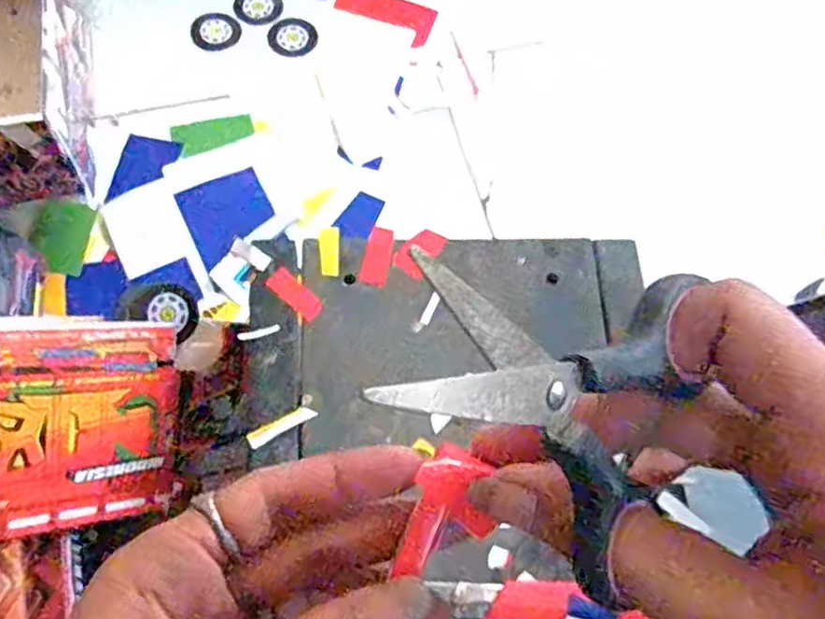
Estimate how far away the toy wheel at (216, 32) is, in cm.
83.3
